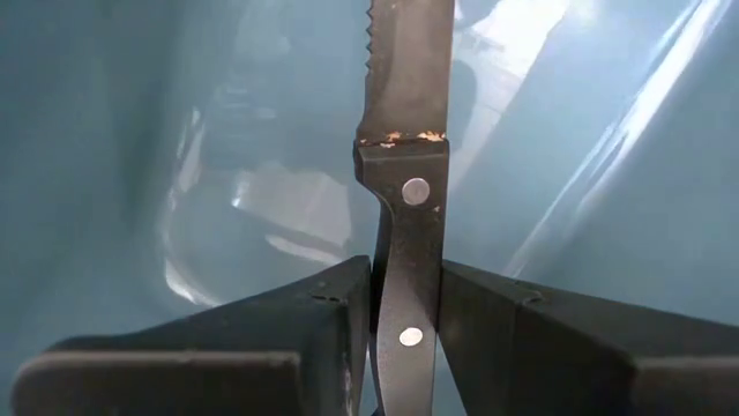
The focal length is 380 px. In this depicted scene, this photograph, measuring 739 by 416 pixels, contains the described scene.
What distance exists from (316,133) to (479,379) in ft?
0.298

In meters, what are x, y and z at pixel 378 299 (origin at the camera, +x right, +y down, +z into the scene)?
(0.002, 0.022, 0.092)

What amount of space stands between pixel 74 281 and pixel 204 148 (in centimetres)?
5.7

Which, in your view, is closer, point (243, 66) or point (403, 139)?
point (403, 139)

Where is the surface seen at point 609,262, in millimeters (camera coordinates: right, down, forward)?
(81, 18, 127)

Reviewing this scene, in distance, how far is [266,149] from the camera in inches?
5.11

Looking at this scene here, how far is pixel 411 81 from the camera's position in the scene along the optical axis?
80mm

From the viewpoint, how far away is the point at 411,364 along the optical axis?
9.5cm

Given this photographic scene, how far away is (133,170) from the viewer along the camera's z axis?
12.4cm

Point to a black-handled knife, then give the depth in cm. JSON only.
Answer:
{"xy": [403, 127], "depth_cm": 8.2}

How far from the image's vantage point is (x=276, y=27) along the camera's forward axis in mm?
113

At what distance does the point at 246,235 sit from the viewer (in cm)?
14.4

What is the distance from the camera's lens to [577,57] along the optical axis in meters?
0.127

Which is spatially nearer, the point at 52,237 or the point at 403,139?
the point at 403,139

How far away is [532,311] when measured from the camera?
5.6cm

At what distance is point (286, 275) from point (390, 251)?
0.263 ft

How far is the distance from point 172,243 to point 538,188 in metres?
0.143

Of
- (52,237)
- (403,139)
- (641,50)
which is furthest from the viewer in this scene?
(641,50)
